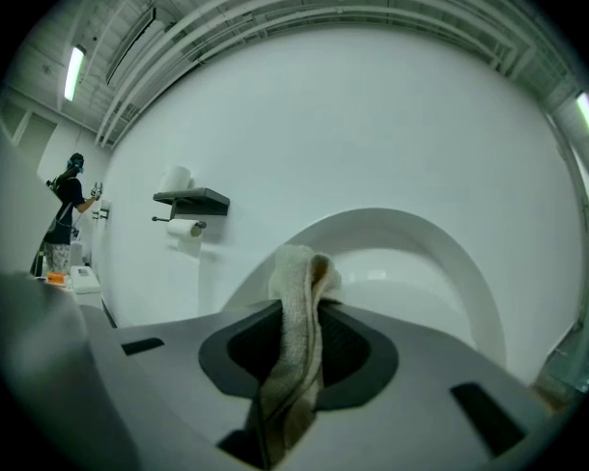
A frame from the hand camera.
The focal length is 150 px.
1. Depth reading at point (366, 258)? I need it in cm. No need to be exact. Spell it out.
Seventeen centimetres
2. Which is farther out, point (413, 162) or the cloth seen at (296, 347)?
Point (413, 162)
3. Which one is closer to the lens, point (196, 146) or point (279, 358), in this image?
Point (279, 358)
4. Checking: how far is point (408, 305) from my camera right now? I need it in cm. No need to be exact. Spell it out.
Fourteen centimetres
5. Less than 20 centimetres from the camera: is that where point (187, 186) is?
No
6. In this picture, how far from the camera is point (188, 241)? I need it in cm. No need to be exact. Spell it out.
Thirty-four centimetres
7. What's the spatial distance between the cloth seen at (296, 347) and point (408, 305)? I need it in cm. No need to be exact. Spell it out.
Fourteen centimetres
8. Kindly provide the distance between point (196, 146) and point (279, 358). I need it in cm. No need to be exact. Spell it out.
Seventy-two centimetres
